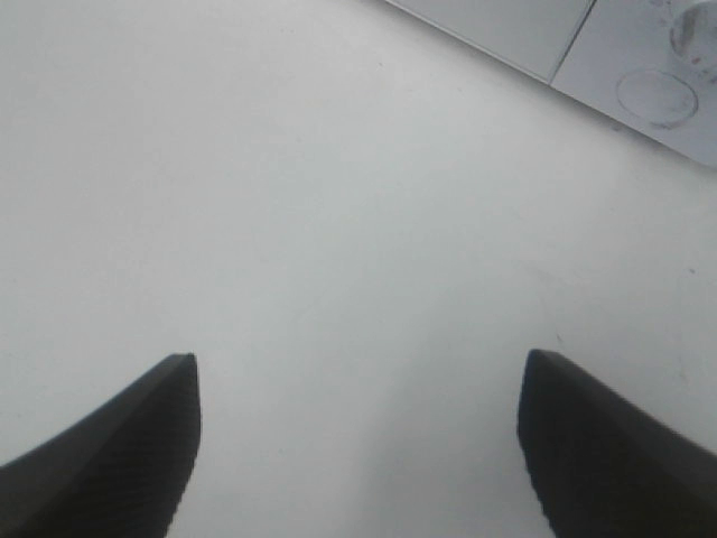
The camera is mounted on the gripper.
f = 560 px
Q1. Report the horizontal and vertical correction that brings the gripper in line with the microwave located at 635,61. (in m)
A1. right 0.127m, then up 0.060m

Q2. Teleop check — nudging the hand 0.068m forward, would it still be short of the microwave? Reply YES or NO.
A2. YES

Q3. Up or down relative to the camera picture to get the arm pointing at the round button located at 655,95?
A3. up

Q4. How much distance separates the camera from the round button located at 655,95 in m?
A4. 0.262m

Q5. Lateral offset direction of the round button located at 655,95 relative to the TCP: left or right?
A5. right

